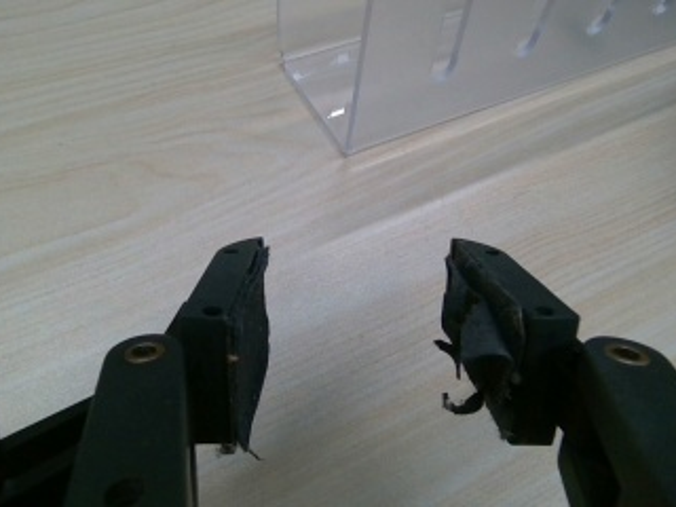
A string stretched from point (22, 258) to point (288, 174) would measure 99mm.
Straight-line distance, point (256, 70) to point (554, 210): 142mm.
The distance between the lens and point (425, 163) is 189mm.
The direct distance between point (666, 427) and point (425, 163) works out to 146mm.
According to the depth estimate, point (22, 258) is 152mm from the camera.
